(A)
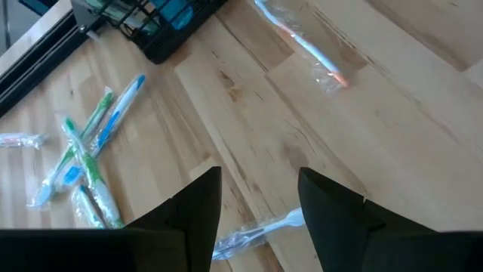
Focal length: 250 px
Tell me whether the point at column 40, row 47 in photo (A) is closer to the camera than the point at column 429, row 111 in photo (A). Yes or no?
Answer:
No
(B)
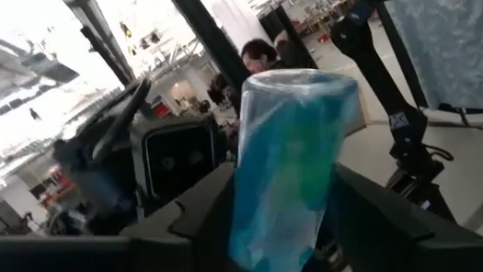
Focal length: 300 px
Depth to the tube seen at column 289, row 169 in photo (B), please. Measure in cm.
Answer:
The camera is 8.8 centimetres from the tube seen at column 289, row 169 in photo (B).
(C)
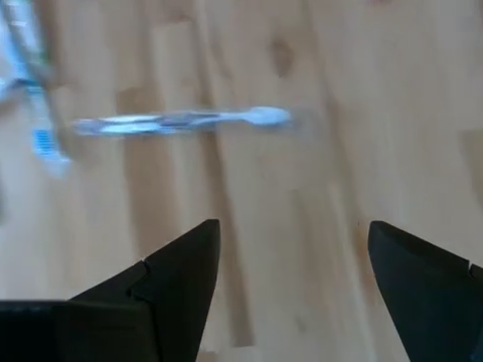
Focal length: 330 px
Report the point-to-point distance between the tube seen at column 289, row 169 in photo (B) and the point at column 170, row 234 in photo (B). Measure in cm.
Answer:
Straight line: 4.1 centimetres.
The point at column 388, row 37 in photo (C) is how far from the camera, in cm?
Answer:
Roughly 25.4 centimetres.
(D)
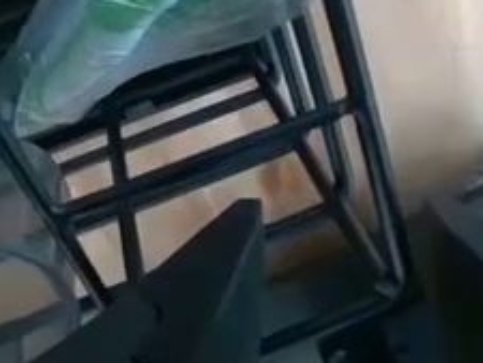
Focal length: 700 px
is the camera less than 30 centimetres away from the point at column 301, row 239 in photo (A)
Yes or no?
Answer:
Yes
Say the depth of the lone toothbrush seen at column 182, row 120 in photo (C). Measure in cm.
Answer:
I'd estimate 28.0 centimetres.
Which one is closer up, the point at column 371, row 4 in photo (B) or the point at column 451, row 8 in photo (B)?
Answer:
Should be the point at column 371, row 4 in photo (B).
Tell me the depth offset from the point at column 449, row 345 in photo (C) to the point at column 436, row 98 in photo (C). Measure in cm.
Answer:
The point at column 436, row 98 in photo (C) sits 17.9 centimetres further back.
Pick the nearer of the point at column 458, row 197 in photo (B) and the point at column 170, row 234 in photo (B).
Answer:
The point at column 170, row 234 in photo (B) is nearer.
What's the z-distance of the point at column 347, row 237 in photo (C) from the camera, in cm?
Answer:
That's 24.5 centimetres.
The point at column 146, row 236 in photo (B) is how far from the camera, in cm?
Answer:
I'd say 6.0 centimetres.
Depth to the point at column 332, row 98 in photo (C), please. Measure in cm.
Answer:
25.8 centimetres or so.
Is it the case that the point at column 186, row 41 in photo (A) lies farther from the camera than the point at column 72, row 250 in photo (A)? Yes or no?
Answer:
Yes
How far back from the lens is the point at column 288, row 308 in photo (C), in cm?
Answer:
Its depth is about 24.9 centimetres.
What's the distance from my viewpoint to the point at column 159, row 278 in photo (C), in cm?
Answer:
Roughly 6.9 centimetres.
